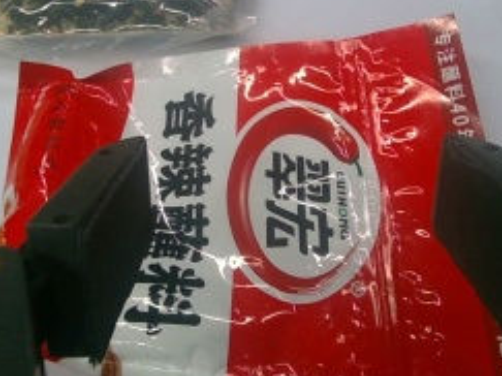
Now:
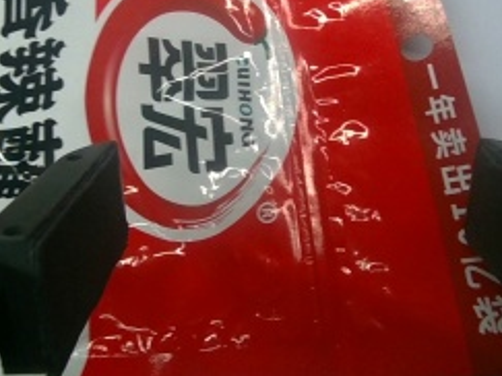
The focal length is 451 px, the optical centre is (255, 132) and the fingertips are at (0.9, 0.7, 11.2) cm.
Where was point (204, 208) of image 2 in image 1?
[310, 280]
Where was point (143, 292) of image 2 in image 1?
[265, 340]
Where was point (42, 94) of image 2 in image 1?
[194, 184]
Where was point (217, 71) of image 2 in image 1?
[322, 181]
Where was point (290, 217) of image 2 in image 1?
[374, 294]
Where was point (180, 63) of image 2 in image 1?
[295, 172]
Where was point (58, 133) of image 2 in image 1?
[206, 214]
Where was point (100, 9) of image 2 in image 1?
[240, 127]
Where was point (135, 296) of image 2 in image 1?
[259, 343]
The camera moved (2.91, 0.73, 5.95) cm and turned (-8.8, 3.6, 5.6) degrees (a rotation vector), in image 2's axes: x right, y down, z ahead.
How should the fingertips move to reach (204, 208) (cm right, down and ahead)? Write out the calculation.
Match in image 1: (310, 280)
Lens distortion: small
Corrected for the turn = (310, 280) rotated by (8.8, -3.6, -5.6) degrees = (290, 201)
Parallax in x = 290 - 204 = 86 px
Pixels from centre = 290 - 255 = 35 px
Depth = (focal length * move right - pixels from centre * move ahead) / parallax = (451 * 2.91 - 35 * 5.95) / 86 = (1312.41 - 208.25) / 86 = 1104.16 / 86 = 12.8 cm
Right of the camera = (x - centre x) * depth / focal length = (204 - 255) * 12.8 / 451 = -1.4 cm
Down from the camera = (y - centre y) * depth / focal length = (208 - 132) * 12.8 / 451 = 2.2 cm
From the fingertips = (right, down, depth) - fingertips = (-1.4, 2.2, 12.8) - (0.9, 0.7, 11.2) = (-2.3, 1.5, 1.6) cm
If I closed now, would that point be between the fingertips? no
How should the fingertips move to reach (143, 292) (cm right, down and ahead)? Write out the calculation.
Match in image 1: (265, 340)
Lens distortion: small
Corrected for the turn = (265, 340) rotated by (8.8, -3.6, -5.6) degrees = (253, 260)
Parallax in x = 253 - 143 = 110 px
Pixels from centre = 253 - 255 = -2 px
Depth = (focal length * move right - pixels from centre * move ahead) / parallax = (451 * 2.91 - (-2) * 5.95) / 110 = (1312.41 - (-11.9)) / 110 = 1324.31 / 110 = 12.0 cm
Right of the camera = (x - centre x) * depth / focal length = (143 - 255) * 12.0 / 451 = -3.0 cm
Down from the camera = (y - centre y) * depth / focal length = (292 - 132) * 12.0 / 451 = 4.3 cm
From the fingertips = (right, down, depth) - fingertips = (-3.0, 4.3, 12.0) - (0.9, 0.7, 11.2) = (-3.9, 3.6, 0.8) cm
If I closed now, would that point be between the fingertips? no
